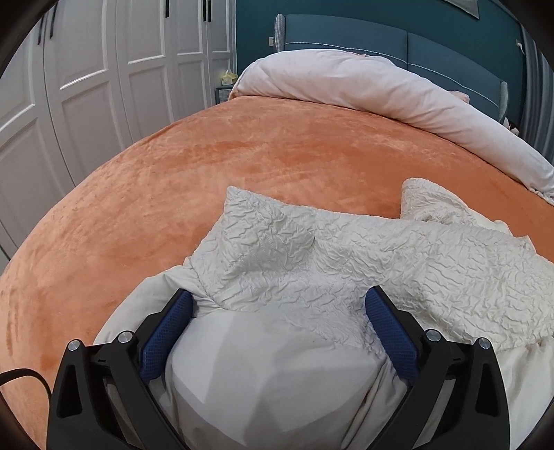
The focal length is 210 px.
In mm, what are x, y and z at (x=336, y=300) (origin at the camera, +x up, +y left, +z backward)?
(-38, -32, -111)

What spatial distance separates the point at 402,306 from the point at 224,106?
2.374 feet

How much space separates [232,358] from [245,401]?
2.2 centimetres

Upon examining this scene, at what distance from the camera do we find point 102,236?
0.562 feet

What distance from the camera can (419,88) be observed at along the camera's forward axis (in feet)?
1.569

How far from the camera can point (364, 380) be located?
7.7cm

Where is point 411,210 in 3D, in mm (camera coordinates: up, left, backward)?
(19, -113, -157)

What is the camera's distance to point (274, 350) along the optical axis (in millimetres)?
89

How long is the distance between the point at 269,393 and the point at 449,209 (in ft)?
0.583

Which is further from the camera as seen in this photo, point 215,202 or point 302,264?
point 215,202

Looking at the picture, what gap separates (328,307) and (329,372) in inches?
1.43

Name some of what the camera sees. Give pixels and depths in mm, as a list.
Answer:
- white jacket [311,256]: 125 mm
- orange bedspread [242,155]: 296 mm

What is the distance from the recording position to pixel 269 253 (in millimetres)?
119

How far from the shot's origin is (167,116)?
106.0cm

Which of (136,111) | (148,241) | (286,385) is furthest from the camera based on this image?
(136,111)

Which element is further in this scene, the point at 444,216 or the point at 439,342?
the point at 444,216

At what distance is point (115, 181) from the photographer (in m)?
0.253

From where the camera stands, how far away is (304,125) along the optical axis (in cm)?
43.0
